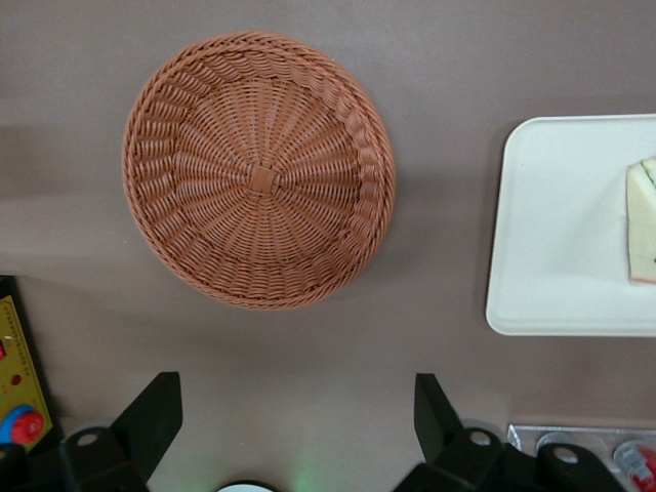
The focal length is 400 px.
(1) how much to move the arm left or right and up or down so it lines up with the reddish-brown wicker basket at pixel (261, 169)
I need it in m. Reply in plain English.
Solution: 0.065 m to the left and 0.096 m up to line up with the reddish-brown wicker basket.
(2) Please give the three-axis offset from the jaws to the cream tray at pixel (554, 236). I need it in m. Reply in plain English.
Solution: Estimate: 0.278 m to the right, 0.019 m up and 0.311 m forward.
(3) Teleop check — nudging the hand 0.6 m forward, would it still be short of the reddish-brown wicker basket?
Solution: No.
